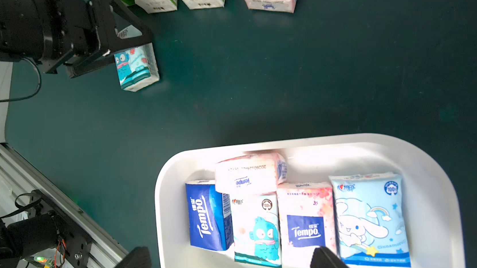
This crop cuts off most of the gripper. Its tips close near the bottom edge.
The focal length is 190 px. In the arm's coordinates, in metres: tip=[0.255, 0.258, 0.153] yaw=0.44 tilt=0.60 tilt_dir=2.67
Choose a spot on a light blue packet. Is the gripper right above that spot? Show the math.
Light blue packet: pixel (371, 218)
Going straight down, the gripper lands at: (270, 206)
Gap right in the picture: about 0.086 m
Gap up in the picture: about -0.001 m
Picture right, in the arm's axes = (cos(yaw), sin(yaw)) = (cos(0.44), sin(0.44)) = (0.905, 0.426)
Picture up, in the arm's axes = (-sin(yaw), cos(yaw)) = (-0.426, 0.905)
Move = gap right * picture right + gap up * picture up = 0.086 * (0.905, 0.426) + (-0.001) * (-0.426, 0.905) = (0.078, 0.036) m
Target = tip + move = (0.255, 0.258) + (0.078, 0.036) = (0.333, 0.294) m
Length of the move = sqrt(0.078^2 + 0.036^2) = 0.086 m
Lined up (within 0.02 m)? 0.086 >= 0.02, so no
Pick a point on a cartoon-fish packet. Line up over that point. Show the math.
Cartoon-fish packet: pixel (258, 230)
Going straight down, the gripper lands at: (270, 206)
Gap right in the picture: about -0.012 m
Gap up in the picture: about -0.025 m
Picture right, in the arm's axes = (cos(yaw), sin(yaw)) = (cos(0.44), sin(0.44)) = (0.905, 0.426)
Picture up, in the arm's axes = (-sin(yaw), cos(yaw)) = (-0.426, 0.905)
Move = gap right * picture right + gap up * picture up = -0.012 * (0.905, 0.426) + (-0.025) * (-0.426, 0.905) = (0.000, -0.028) m
Target = tip + move = (0.255, 0.258) + (0.000, -0.028) = (0.255, 0.230) m
Length of the move = sqrt(0.000^2 + (-0.028)^2) = 0.028 m
Already lined up (within 0.02 m)? 0.028 >= 0.02, so no
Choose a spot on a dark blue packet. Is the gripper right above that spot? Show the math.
Dark blue packet: pixel (207, 218)
Going straight down, the gripper lands at: (270, 206)
Gap right in the picture: about -0.070 m
Gap up in the picture: about -0.020 m
Picture right, in the arm's axes = (cos(yaw), sin(yaw)) = (cos(0.44), sin(0.44)) = (0.905, 0.426)
Picture up, in the arm's axes = (-sin(yaw), cos(yaw)) = (-0.426, 0.905)
Move = gap right * picture right + gap up * picture up = -0.070 * (0.905, 0.426) + (-0.020) * (-0.426, 0.905) = (-0.055, -0.048) m
Target = tip + move = (0.255, 0.258) + (-0.055, -0.048) = (0.200, 0.210) m
Length of the move = sqrt((-0.055)^2 + (-0.048)^2) = 0.073 m
Lined up (within 0.02 m)? 0.073 >= 0.02, so no
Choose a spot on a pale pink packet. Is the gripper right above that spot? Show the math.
Pale pink packet: pixel (249, 173)
Going straight down, the gripper lands at: (270, 206)
Gap right in the picture: about -0.010 m
Gap up in the picture: about 0.035 m
Picture right, in the arm's axes = (cos(yaw), sin(yaw)) = (cos(0.44), sin(0.44)) = (0.905, 0.426)
Picture up, in the arm's axes = (-sin(yaw), cos(yaw)) = (-0.426, 0.905)
Move = gap right * picture right + gap up * picture up = -0.010 * (0.905, 0.426) + 0.035 * (-0.426, 0.905) = (-0.024, 0.027) m
Target = tip + move = (0.255, 0.258) + (-0.024, 0.027) = (0.231, 0.285) m
Length of the move = sqrt((-0.024)^2 + 0.027^2) = 0.036 m
Lined up (within 0.02 m)? 0.036 >= 0.02, so no
